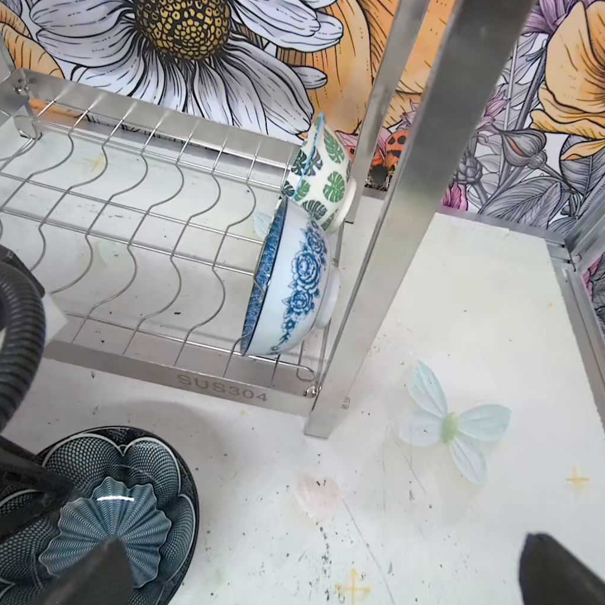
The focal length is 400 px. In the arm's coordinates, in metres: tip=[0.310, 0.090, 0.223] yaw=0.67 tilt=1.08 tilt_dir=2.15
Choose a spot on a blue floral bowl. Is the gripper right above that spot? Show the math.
Blue floral bowl: pixel (295, 274)
Where the gripper would land: (265, 602)
Error right in the image ~ -0.001 m
Error up in the image ~ 0.165 m
Image right, in the arm's axes = (cos(yaw), sin(yaw)) = (cos(0.67), sin(0.67)) = (0.784, 0.621)
Image up, in the arm's axes = (-sin(yaw), cos(yaw)) = (-0.621, 0.784)
Move = error right * image right + error up * image up = -0.001 * (0.784, 0.621) + 0.165 * (-0.621, 0.784) = (-0.103, 0.129) m
Goal = tip + move = (0.310, 0.090) + (-0.103, 0.129) = (0.207, 0.219) m
Distance to move = sqrt((-0.103)**2 + 0.129**2) = 0.165 m
Lined up (within 0.02 m)? 0.165 >= 0.02, so no
